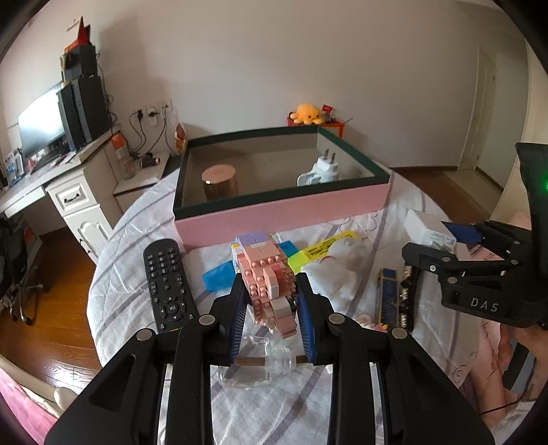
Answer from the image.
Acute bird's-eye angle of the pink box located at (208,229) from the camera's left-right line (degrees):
16
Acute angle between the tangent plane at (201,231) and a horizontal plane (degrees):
88
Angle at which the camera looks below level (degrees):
41
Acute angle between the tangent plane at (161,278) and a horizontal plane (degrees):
3
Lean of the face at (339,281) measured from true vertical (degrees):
65
